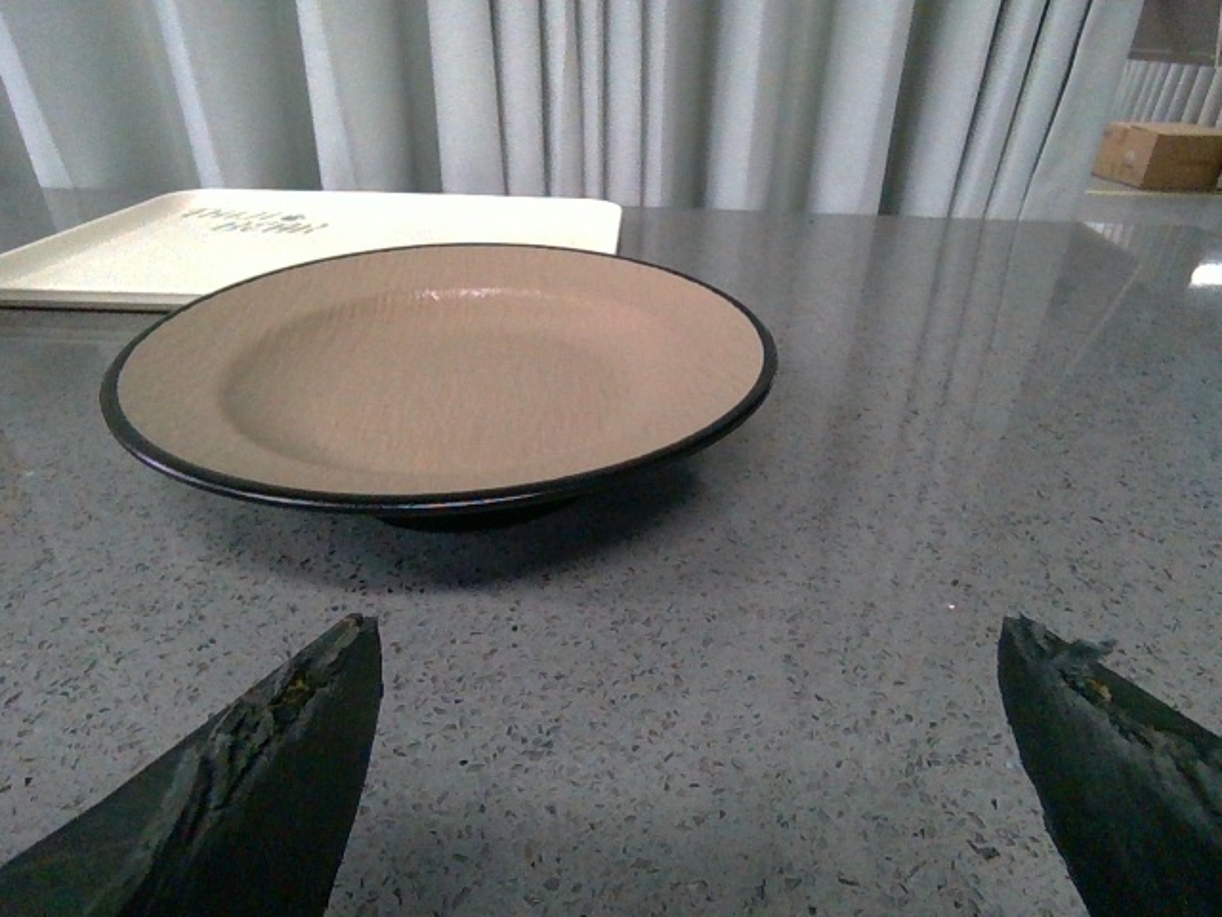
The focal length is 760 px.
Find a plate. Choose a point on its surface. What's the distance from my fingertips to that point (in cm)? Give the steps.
Where the fingertips would meet: pixel (671, 638), depth ≈ 10.0 cm
Plate: pixel (442, 365), depth ≈ 31.3 cm
Forward = object depth - fingertip depth = 31.3 - 10.0 = 21.3 cm
Right of the fingertips ≈ -7.8 cm
Down from the fingertips ≈ -6.4 cm
Straight-line distance = √(forward² + right² + down²) = √(21.3² + (-7.8)² + (-6.4)²) = 23.6 cm
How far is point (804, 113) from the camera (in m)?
0.68
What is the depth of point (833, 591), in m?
0.23
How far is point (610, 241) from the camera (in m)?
0.54
